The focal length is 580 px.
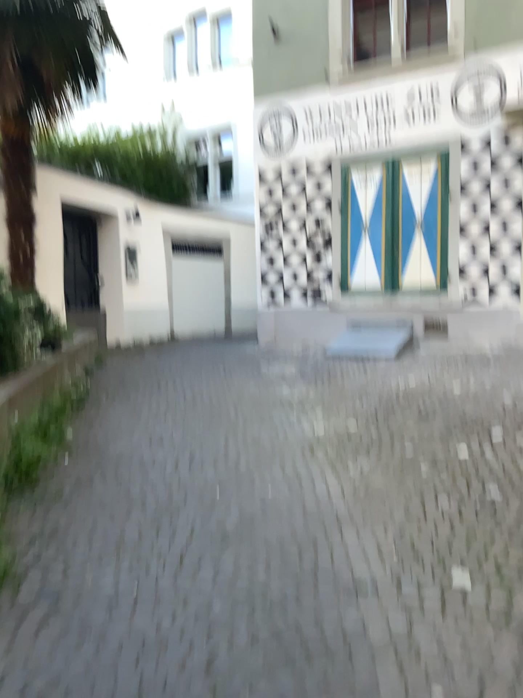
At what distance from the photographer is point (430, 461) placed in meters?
3.58

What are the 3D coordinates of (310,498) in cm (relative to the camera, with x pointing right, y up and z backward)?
(27, -83, -309)

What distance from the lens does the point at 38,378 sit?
14.1 feet

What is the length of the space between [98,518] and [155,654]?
3.35 ft

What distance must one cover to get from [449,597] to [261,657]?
2.53 ft

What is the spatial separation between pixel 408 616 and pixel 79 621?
1158mm

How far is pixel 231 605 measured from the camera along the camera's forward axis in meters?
2.13

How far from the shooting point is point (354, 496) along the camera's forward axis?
3.13 metres

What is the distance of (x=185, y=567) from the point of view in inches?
93.3

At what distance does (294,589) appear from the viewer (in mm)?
2250

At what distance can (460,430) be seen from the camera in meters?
4.12

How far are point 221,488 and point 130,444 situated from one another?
981 millimetres

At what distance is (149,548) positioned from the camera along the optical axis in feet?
8.23

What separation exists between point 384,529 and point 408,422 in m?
1.80

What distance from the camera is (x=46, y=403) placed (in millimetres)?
4180

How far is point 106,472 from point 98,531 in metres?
0.77

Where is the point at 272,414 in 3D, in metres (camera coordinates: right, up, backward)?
(0.10, -0.60, -4.82)

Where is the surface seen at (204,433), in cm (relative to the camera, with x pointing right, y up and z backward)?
(-41, -67, -422)
